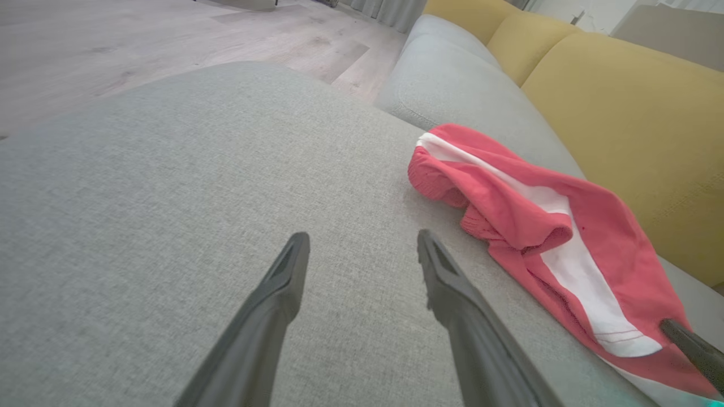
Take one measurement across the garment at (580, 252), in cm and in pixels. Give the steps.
Physical size ≈ 10.6 cm
Edges: (537, 299), (625, 205)
Size in the image = √((625 − 537)² + (299 − 205)²) = 129 px
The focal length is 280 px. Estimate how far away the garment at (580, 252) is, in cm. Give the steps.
Depth = focal length × physical size ÷ size in the image = 280 × 10.6 ÷ 129 = 23.0 cm
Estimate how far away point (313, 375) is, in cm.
14.1
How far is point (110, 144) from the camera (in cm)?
19.4
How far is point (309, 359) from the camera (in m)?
0.144
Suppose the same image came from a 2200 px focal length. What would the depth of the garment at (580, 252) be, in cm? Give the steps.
Depth = focal length × physical size ÷ size in the image = 2200 × 10.6 ÷ 129 = 180.8 cm
